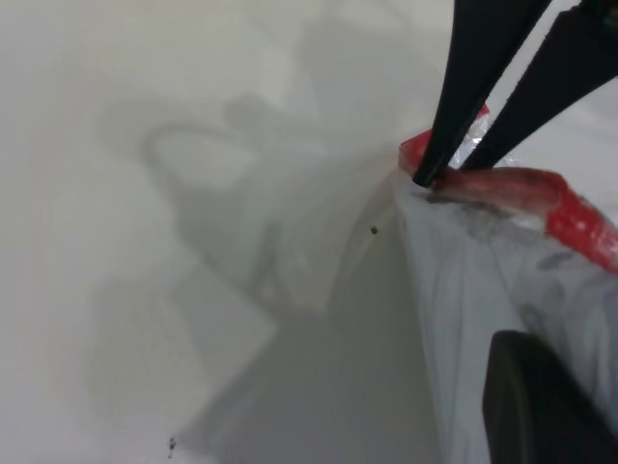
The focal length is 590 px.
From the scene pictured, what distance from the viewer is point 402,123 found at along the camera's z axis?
36.7cm

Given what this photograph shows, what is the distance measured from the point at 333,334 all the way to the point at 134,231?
0.107 m

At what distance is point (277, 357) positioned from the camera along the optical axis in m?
0.273

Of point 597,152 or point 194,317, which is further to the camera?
point 597,152

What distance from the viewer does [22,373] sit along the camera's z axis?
0.238 meters

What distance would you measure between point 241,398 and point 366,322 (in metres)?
0.074

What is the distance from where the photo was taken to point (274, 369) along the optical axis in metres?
0.270

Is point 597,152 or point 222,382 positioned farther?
point 597,152

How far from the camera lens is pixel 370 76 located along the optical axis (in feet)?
1.232

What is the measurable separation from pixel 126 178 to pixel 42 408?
4.40 inches

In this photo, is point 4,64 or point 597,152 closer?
point 4,64

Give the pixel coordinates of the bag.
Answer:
(463, 291)

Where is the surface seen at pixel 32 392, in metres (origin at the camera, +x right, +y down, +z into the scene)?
(-0.112, 0.061, 0.236)

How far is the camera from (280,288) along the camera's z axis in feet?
0.951

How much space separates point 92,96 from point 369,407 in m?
0.208

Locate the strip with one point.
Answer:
[541, 198]

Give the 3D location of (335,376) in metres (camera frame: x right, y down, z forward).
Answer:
(0.009, 0.065, 0.279)

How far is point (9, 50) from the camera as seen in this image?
0.985ft

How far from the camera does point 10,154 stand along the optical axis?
0.277 meters
